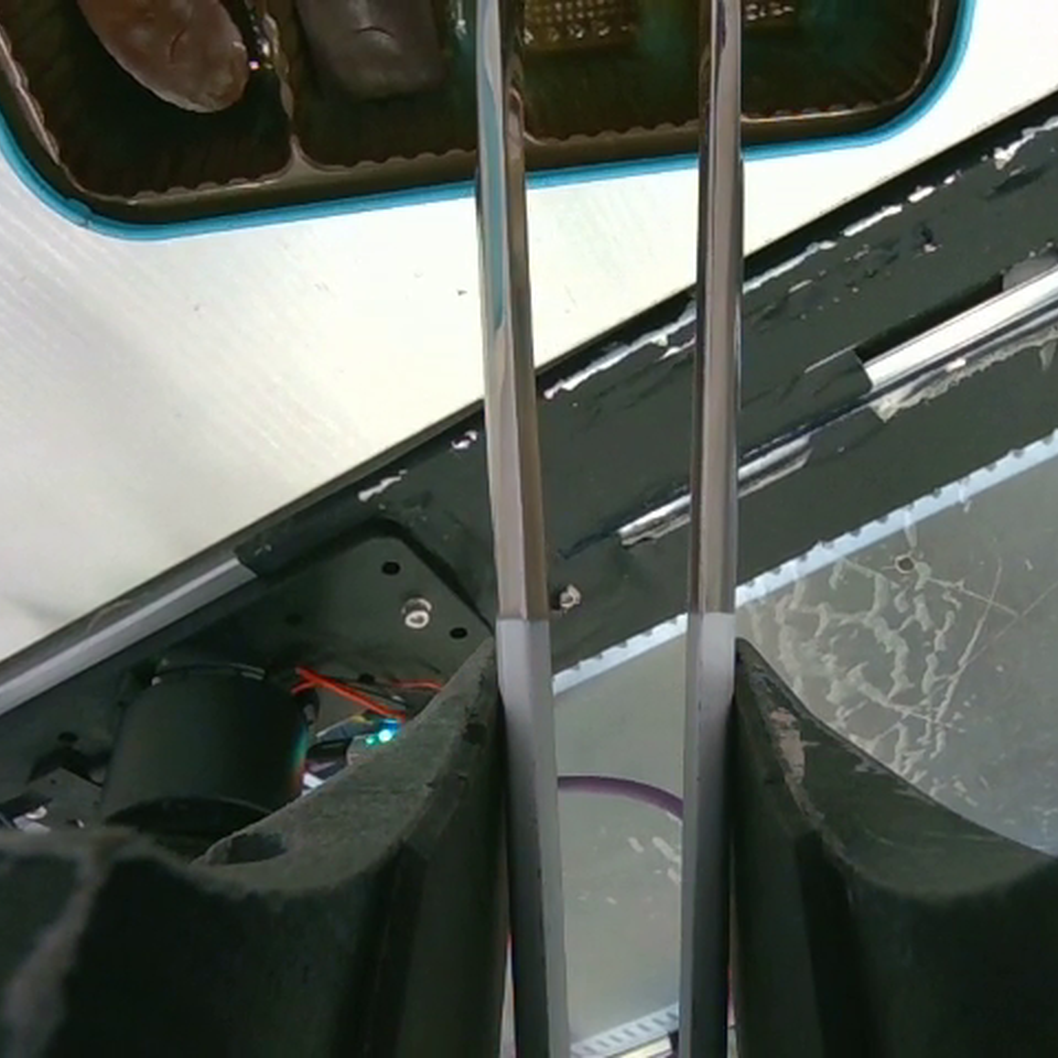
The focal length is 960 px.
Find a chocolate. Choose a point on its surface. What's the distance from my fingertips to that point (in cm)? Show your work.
Where the fingertips would meet: pixel (619, 652), depth ≈ 14.9 cm
Chocolate: pixel (173, 42), depth ≈ 18.5 cm
Forward = object depth − fingertip depth = 18.5 − 14.9 = 3.6 cm
Right of the fingertips ≈ -8.8 cm
Down from the fingertips ≈ -11.5 cm
Distance = √(forward² + right² + down²) = √(3.6² + (-8.8)² + (-11.5)²) = 14.9 cm
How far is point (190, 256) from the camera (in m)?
0.24
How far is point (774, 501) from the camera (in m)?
0.34
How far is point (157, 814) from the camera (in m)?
0.29
